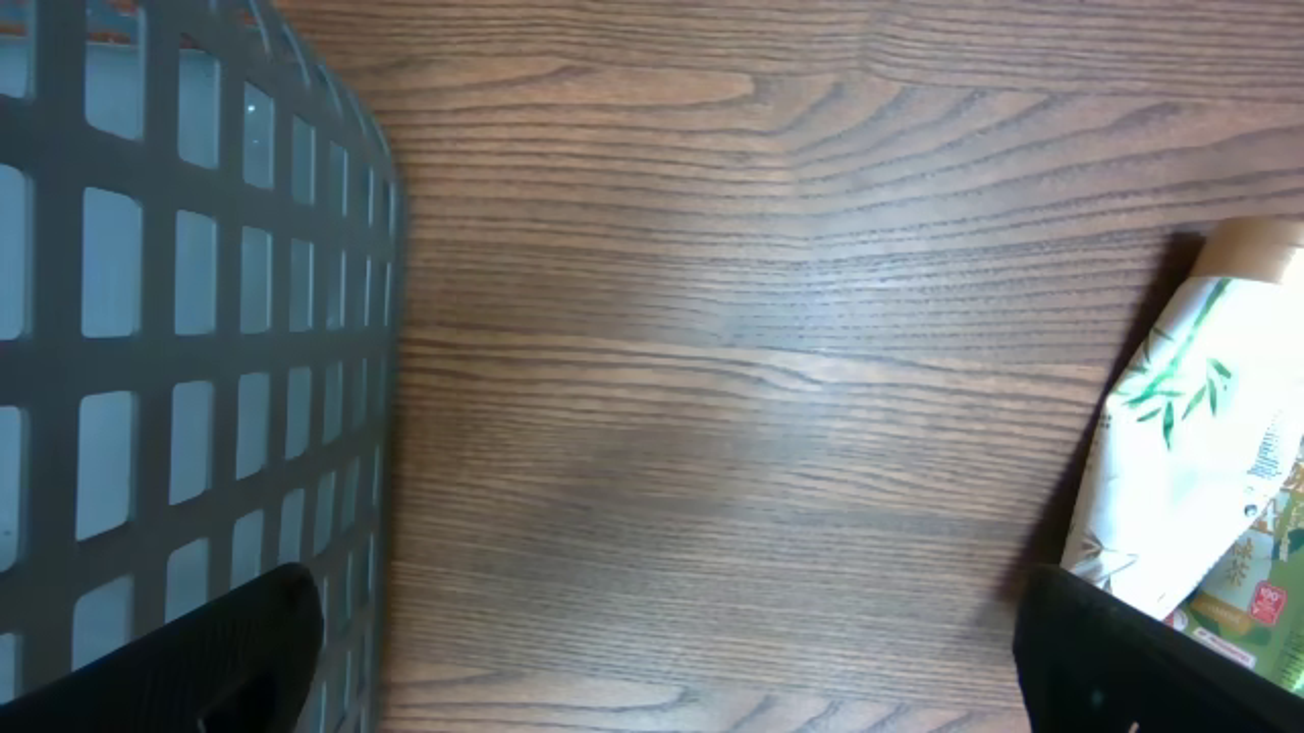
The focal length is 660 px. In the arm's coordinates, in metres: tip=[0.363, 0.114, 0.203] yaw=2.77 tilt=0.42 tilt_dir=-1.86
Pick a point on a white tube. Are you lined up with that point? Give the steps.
White tube: pixel (1180, 459)
Spot straight below the gripper: (671, 426)
Offset right in the image ≈ 0.206 m
Offset up in the image ≈ -0.006 m
Image right, in the arm's axes = (cos(yaw), sin(yaw)) = (cos(2.77), sin(2.77)) = (-0.932, 0.363)
Image up, in the arm's axes = (-sin(yaw), cos(yaw)) = (-0.363, -0.932)
Move = offset right × image right + offset up × image up = 0.206 × (-0.932, 0.363) + (-0.006) × (-0.363, -0.932) = (-0.190, 0.080) m
New position = tip + move = (0.363, 0.114) + (-0.190, 0.080) = (0.173, 0.194) m
Length of the move = √((-0.190)² + 0.080²) = 0.206 m
Lined up (within 0.02 m)? 0.206 ≥ 0.02, so no
